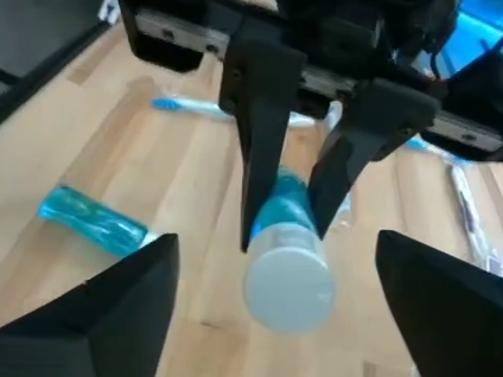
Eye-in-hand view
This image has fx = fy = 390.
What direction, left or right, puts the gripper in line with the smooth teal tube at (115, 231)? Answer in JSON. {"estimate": "left"}
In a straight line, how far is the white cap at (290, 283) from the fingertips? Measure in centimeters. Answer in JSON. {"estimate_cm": 1.9}
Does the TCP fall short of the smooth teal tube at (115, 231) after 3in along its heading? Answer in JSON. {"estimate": true}
